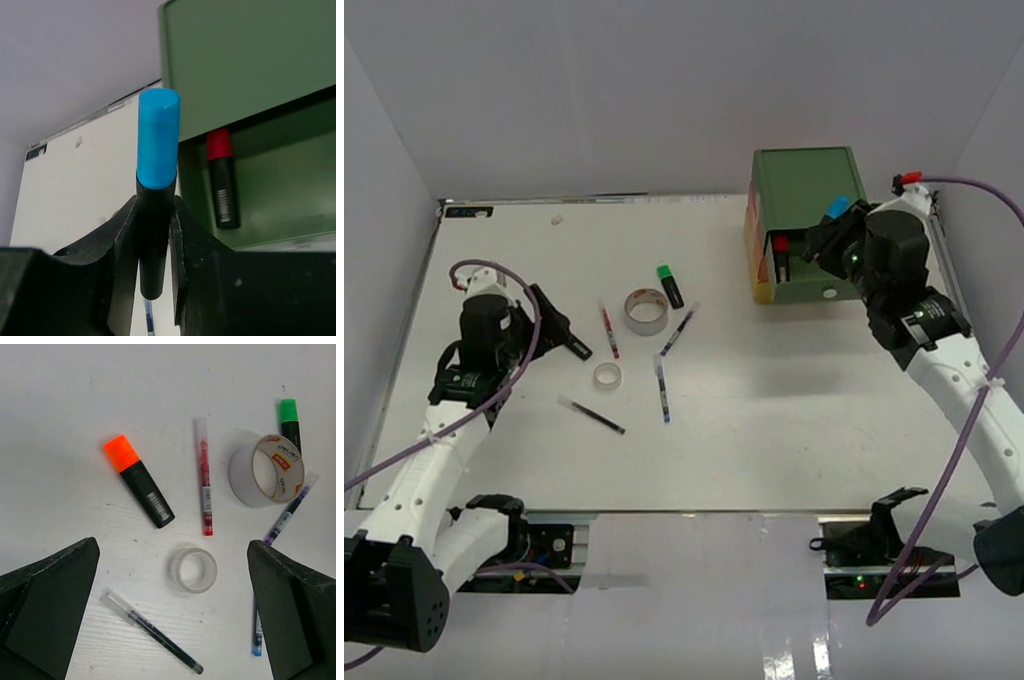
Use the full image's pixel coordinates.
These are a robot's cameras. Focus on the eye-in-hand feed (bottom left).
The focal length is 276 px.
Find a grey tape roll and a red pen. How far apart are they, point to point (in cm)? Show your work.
Grey tape roll: at (267, 470), depth ~ 37.5 cm
Red pen: at (203, 484), depth ~ 32.4 cm
Offset in the image plane ~ 9.4 cm
Depth offset = 37.5 - 32.4 = 5.1 cm
Distance = sqrt(offset in the image plane**2 + depth offset**2) = sqrt(9.4**2 + 5.1**2) = 10.7 cm
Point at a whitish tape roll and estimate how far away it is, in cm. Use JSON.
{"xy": [191, 569], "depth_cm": 31.4}
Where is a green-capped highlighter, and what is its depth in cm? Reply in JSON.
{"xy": [289, 421], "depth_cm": 37.9}
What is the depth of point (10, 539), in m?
0.25
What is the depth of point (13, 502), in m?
0.25
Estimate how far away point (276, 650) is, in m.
0.11
